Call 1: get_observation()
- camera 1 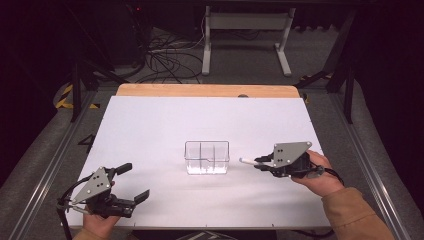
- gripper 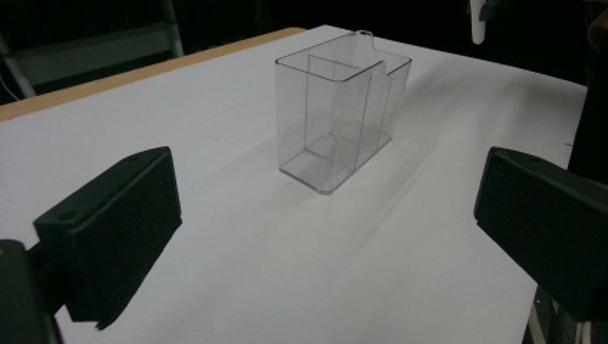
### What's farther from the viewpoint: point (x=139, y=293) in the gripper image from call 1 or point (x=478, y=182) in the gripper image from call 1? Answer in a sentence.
It would be point (x=478, y=182) in the gripper image from call 1.

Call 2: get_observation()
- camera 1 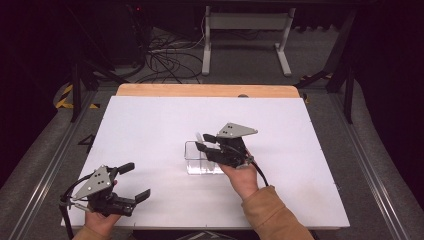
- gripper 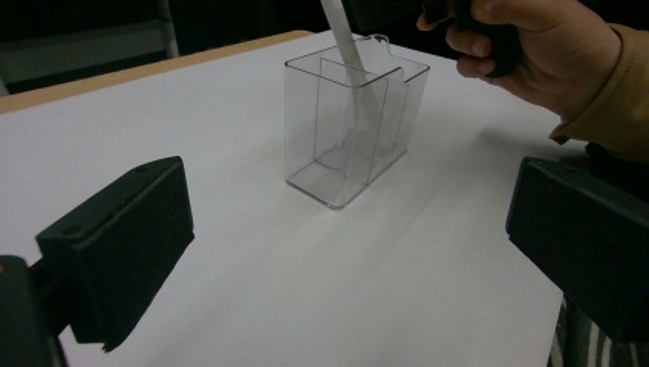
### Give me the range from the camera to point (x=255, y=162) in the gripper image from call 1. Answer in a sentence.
It's roughly 30.5 cm from the lens.

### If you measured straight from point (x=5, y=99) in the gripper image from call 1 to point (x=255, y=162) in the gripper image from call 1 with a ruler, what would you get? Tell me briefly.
roughly 169.7 cm

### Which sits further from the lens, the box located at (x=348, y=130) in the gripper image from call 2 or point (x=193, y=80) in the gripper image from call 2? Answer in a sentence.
The more distant is point (x=193, y=80) in the gripper image from call 2.

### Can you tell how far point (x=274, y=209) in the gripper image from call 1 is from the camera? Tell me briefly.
Somewhere near 25.5 cm.

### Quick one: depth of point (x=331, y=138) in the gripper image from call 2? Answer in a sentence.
I'd estimate 23.5 cm.

